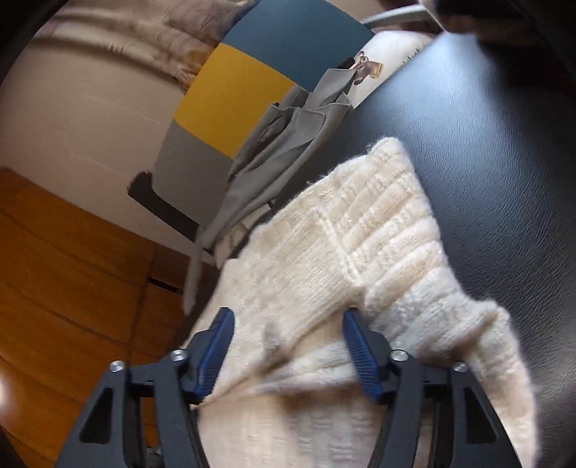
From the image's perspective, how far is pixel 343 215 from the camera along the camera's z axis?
153 millimetres

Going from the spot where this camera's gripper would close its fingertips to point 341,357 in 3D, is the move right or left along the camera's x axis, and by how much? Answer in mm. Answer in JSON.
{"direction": "right", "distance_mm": 28}

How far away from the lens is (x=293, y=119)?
604mm

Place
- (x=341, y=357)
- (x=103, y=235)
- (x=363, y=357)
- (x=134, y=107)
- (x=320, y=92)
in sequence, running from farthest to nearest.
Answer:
(x=103, y=235) → (x=134, y=107) → (x=320, y=92) → (x=341, y=357) → (x=363, y=357)

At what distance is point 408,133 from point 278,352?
220mm

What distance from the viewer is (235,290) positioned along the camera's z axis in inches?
10.73

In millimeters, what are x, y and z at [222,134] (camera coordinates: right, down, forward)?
(-244, -438, 719)

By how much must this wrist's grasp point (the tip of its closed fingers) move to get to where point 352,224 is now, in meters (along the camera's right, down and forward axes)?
(0.042, -0.054, 0.014)

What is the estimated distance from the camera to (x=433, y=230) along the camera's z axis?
9.7cm

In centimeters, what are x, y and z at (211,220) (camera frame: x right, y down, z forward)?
(-35.2, -14.3, 97.1)

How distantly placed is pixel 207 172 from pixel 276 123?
1.238ft

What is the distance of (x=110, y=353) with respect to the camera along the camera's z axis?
737 mm

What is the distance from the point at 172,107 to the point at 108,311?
43.47 inches

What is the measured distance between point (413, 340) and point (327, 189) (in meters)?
0.14

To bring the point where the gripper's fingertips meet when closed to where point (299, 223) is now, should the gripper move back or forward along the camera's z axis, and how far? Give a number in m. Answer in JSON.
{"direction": "forward", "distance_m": 0.077}

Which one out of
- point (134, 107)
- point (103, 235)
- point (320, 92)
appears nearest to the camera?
point (320, 92)

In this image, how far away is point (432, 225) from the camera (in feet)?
0.32

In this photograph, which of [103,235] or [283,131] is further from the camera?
[103,235]

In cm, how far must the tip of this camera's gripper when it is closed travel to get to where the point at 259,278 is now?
10.6

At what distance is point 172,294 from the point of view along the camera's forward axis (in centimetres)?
119.4

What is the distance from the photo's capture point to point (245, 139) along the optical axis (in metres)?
0.73

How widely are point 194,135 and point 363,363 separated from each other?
915mm

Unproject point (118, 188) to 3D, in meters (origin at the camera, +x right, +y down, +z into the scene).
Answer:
(-1.058, -0.391, 1.038)

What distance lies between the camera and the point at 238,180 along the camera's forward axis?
700mm

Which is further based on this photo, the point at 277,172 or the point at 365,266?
the point at 277,172

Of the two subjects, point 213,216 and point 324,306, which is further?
point 213,216
